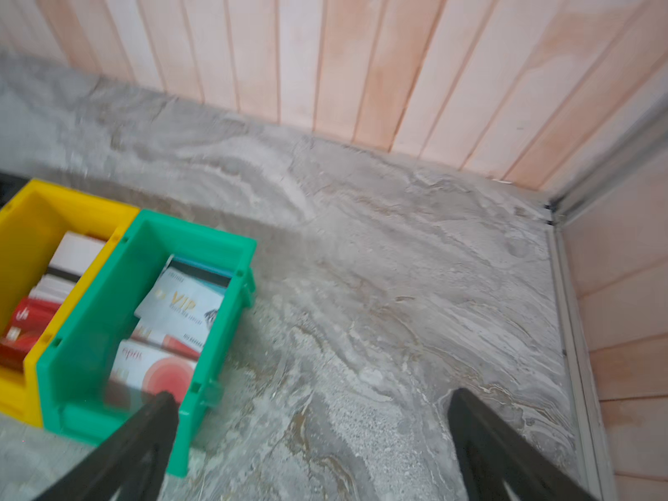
In camera coordinates, the surface at <496, 149> has a depth of 43.1cm.
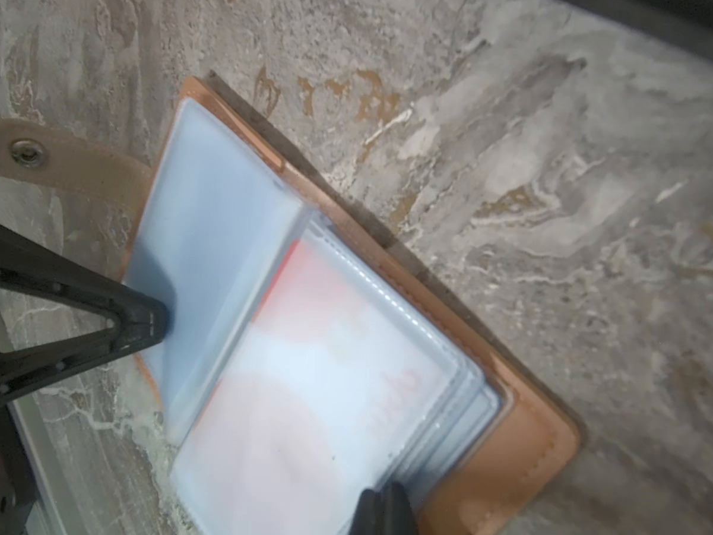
In camera coordinates, the surface at <254, 129> has a depth of 13.7cm.
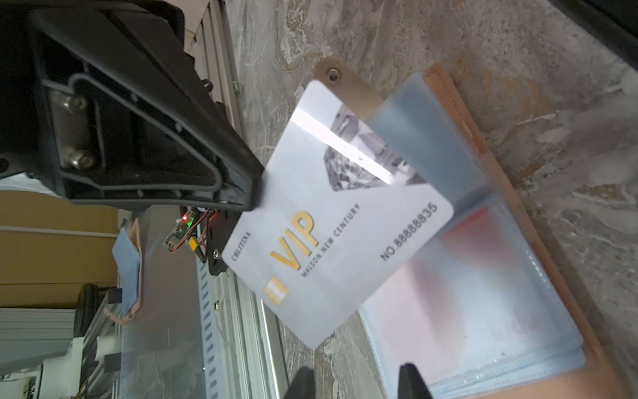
In camera coordinates, the surface at <509, 111> has a depth of 14.0cm.
